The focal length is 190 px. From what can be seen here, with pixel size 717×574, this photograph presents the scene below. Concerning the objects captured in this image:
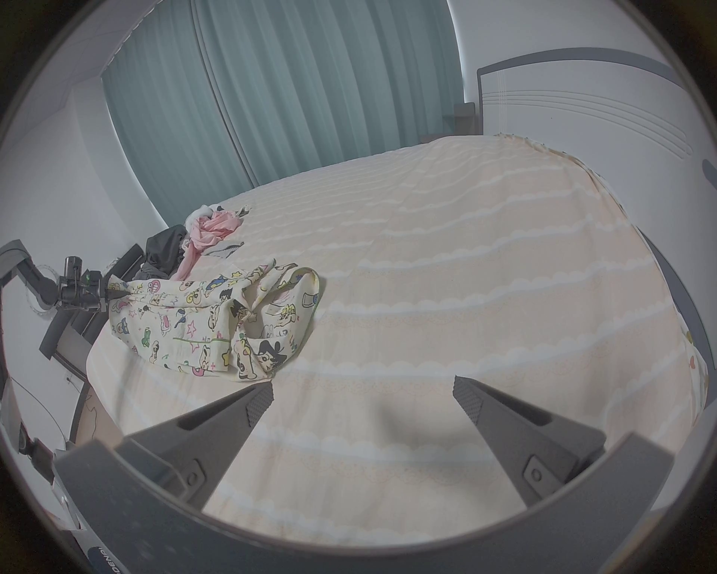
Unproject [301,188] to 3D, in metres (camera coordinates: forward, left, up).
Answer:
(0.797, 0.258, 0.443)

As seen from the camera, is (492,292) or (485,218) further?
(485,218)

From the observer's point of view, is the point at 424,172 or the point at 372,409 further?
the point at 424,172

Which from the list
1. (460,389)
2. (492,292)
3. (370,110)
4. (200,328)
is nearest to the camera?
(460,389)

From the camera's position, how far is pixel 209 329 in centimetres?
22.8

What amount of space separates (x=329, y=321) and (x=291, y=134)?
1.559m

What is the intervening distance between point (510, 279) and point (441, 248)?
11.2 cm

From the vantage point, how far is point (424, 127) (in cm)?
113.3

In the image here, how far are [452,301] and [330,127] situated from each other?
4.914 ft

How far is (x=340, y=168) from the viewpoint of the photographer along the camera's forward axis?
91.9 centimetres

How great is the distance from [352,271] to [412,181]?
0.352 metres

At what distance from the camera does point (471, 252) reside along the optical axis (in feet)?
0.811

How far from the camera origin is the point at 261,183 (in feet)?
4.751

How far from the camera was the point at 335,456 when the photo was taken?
5.40 inches

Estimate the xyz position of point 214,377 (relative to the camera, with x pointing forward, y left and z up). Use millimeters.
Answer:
(216, 201, -126)

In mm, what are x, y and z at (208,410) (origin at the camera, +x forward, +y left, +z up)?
(50, 53, -43)

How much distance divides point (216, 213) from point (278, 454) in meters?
0.755

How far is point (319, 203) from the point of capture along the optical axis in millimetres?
570

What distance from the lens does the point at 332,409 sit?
6.64 inches

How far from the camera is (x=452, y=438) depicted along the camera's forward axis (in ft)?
0.412

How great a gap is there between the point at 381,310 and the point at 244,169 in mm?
1813

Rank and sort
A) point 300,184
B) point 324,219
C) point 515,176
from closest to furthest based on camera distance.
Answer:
point 515,176
point 324,219
point 300,184

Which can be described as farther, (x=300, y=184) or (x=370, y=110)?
(x=370, y=110)
